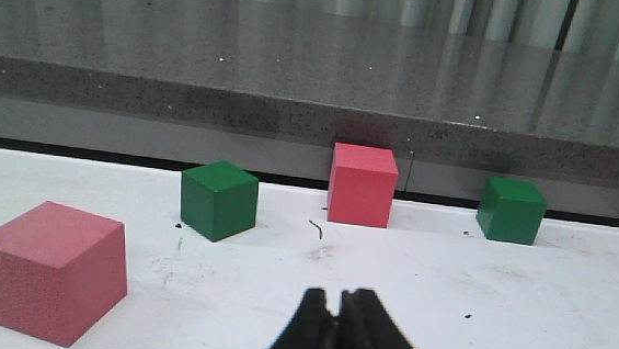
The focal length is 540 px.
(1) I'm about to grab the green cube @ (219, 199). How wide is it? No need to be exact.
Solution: About 6 cm
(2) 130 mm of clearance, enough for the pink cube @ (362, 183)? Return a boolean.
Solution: True
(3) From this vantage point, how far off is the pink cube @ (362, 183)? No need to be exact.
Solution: About 50 cm
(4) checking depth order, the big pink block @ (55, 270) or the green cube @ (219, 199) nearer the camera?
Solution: The big pink block
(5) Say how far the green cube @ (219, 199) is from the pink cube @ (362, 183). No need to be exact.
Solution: About 13 cm
